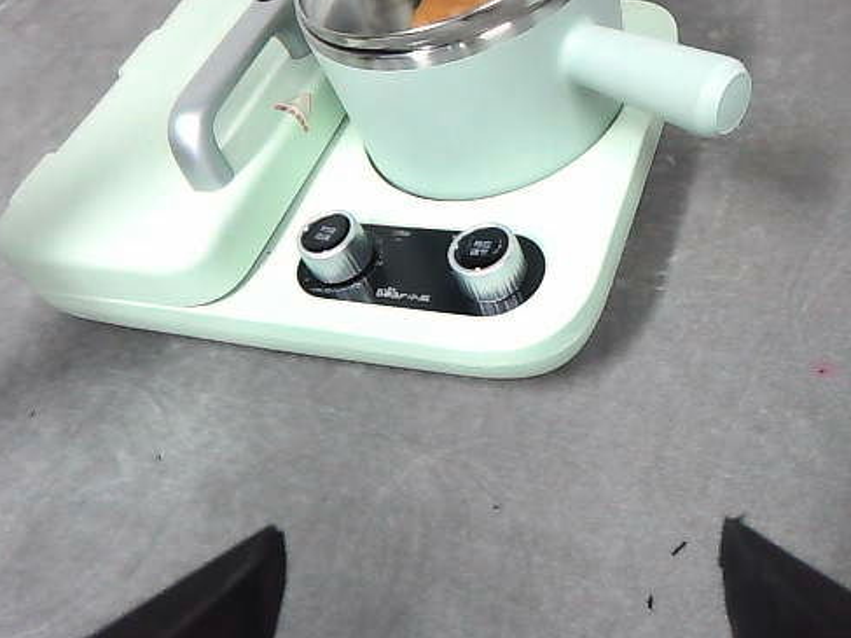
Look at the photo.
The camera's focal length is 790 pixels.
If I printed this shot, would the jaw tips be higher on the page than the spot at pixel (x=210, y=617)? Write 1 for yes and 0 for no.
1.
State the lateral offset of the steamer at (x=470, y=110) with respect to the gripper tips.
1.4 cm left.
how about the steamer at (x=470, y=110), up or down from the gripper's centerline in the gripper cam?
Up.
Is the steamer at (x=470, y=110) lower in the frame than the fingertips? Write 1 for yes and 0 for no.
0.
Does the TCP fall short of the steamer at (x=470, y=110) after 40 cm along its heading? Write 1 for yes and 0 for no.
0
